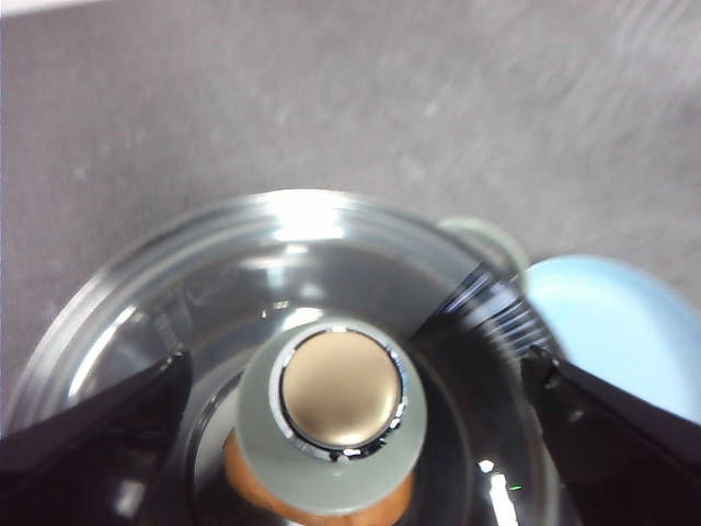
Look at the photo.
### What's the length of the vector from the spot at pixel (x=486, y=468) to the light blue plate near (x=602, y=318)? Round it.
About 9 inches, straight-line.

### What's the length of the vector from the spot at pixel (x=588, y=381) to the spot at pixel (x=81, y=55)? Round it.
About 22 inches, straight-line.

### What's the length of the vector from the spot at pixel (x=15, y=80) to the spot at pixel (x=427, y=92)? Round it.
About 16 inches, straight-line.

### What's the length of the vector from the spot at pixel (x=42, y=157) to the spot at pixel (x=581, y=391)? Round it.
About 18 inches, straight-line.

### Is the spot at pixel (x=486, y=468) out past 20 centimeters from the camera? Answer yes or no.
Yes.

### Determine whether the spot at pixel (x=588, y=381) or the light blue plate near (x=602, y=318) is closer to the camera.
The spot at pixel (x=588, y=381) is the nearer one.

